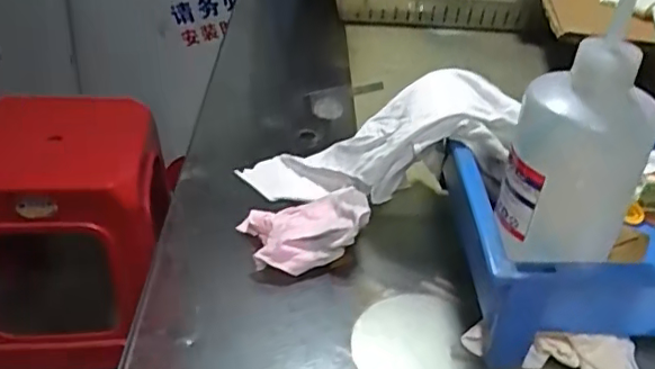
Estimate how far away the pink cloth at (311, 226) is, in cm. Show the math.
Opposite edges: (237, 230), (367, 198)
Physical size ~ 9.8 cm
Size in the image = sqrt((367 - 237)**2 + (230 - 198)**2) = 134 px
Focal length ~ 630 px
Depth = focal length * physical size / size in the image = 630 * 9.8 / 134 = 46.1 cm
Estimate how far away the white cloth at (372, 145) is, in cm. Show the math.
Opposite edges: (235, 174), (519, 110)
Physical size ~ 23.5 cm
Size in the image = sqrt((519 - 235)**2 + (174 - 110)**2) = 291 px
Depth = focal length * physical size / size in the image = 630 * 23.5 / 291 = 50.9 cm
